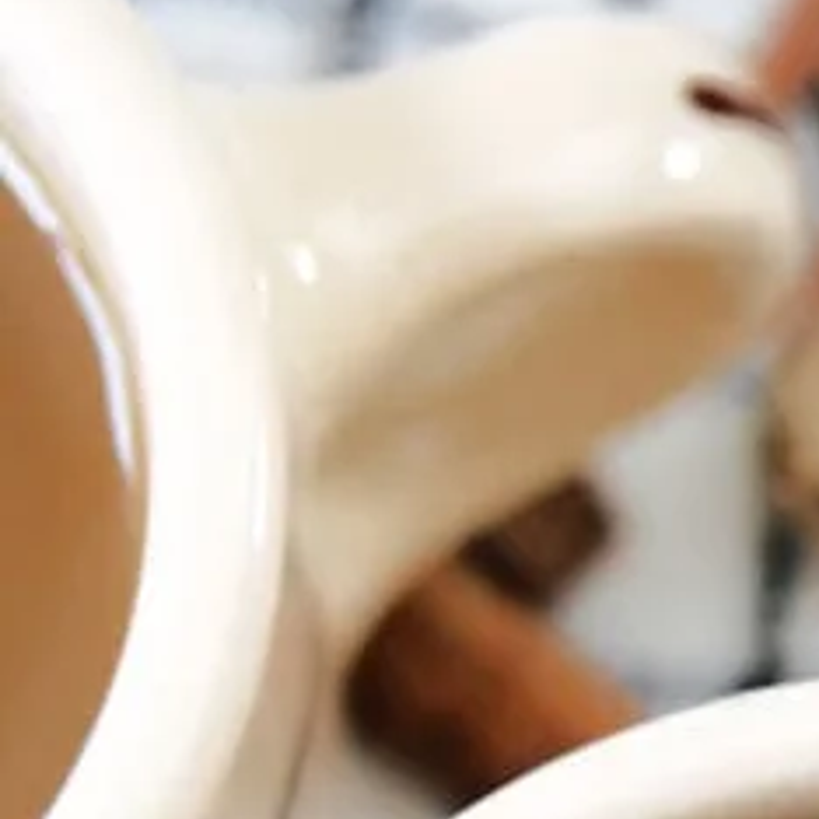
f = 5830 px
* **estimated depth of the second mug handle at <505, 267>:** 0.313 m.
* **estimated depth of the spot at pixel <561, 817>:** 0.284 m.
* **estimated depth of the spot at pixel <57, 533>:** 0.310 m.
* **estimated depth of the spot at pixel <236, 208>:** 0.305 m.
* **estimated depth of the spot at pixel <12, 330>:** 0.312 m.
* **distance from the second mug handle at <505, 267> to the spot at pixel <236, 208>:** 0.016 m.
